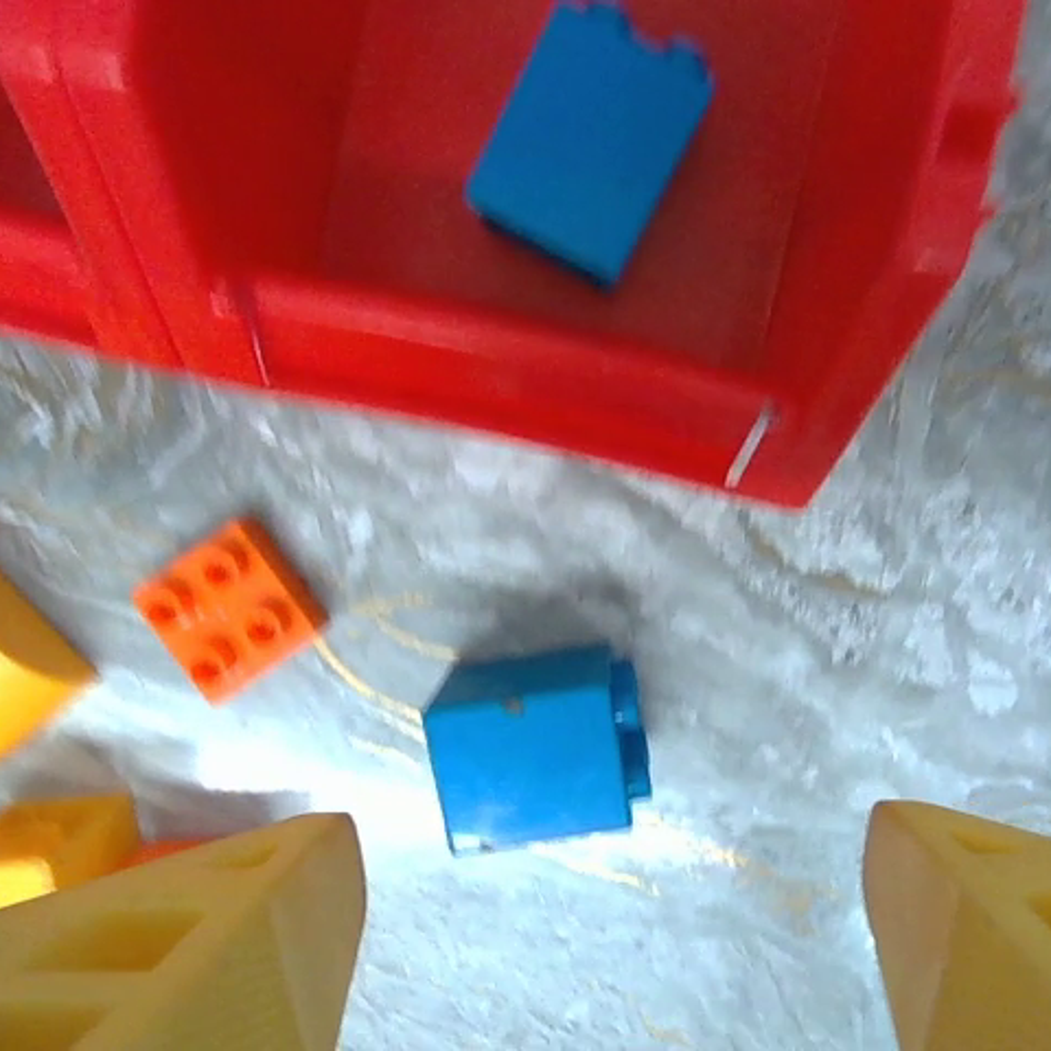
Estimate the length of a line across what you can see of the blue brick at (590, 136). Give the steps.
True span ≈ 3.1 cm
Edges: (511, 96), (671, 178)
Span in pixels = √((671 − 511)² + (178 − 96)²) = 180 px
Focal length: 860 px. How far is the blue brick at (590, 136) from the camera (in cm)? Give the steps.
Distance from the camera = focal length × true span ÷ span in pixels = 860 × 3.1 ÷ 180 = 14.8 cm
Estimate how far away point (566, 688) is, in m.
0.173
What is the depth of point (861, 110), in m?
0.142
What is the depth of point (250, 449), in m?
0.196
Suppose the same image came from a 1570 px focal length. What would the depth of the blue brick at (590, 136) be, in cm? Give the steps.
Distance from the camera = focal length × true span ÷ span in pixels = 1570 × 3.1 ÷ 180 = 27.0 cm
